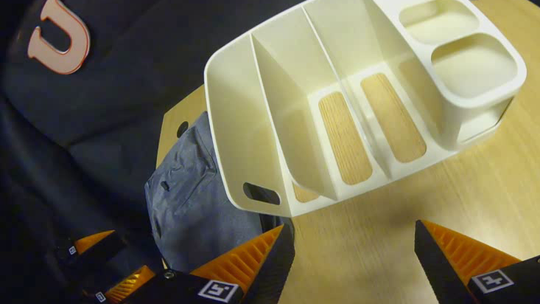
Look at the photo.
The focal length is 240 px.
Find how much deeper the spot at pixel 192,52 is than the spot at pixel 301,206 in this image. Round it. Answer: 16 cm
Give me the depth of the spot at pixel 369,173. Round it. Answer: 31 cm
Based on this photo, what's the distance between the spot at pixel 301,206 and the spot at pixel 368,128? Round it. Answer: 17 cm
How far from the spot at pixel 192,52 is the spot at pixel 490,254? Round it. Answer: 64 cm
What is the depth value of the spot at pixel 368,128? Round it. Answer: 31 cm
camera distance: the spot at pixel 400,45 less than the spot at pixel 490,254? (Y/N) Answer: N
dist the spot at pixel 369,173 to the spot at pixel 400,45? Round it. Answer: 20 cm
